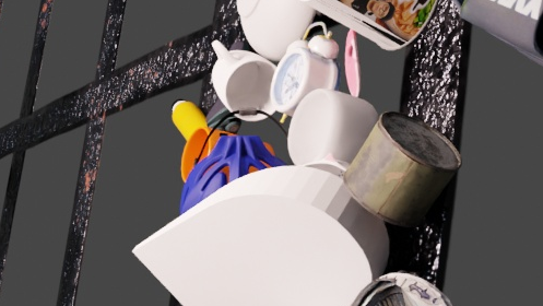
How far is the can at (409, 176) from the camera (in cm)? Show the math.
Edges: (430, 126), (373, 215)
Physical size parallel to the image plane: about 10.1 cm
Apparent size = sqrt((430 - 373)^2 + (215 - 126)^2) = 106 px
Focal length: about 1000 px
Distance = focal length * physical size / apparent size = 1000 * 10.1 / 106 = 95.3 cm
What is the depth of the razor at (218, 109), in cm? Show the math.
Edges: (237, 38), (230, 133)
Physical size parallel to the image plane: about 13.2 cm
Apparent size = sqrt((237 - 230)^2 + (133 - 38)^2) = 95 px
Distance = focal length * physical size / apparent size = 1000 * 13.2 / 95 = 138.9 cm
